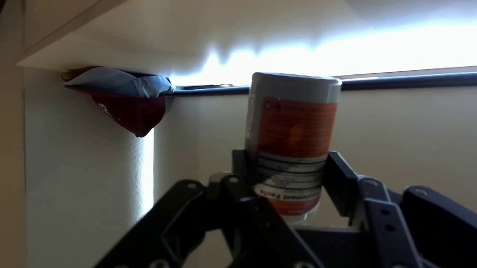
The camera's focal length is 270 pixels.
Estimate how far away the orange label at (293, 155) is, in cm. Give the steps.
True size ≈ 6.1 cm
Opposite edges: (287, 215), (299, 101)
Apparent size = sqrt((299 - 287)^2 + (215 - 101)^2) = 115 px
Distance = focal length * true size / apparent size = 270 * 6.1 / 115 = 14.3 cm
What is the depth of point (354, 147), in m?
0.490
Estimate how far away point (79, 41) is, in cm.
42.0
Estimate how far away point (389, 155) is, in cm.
45.2
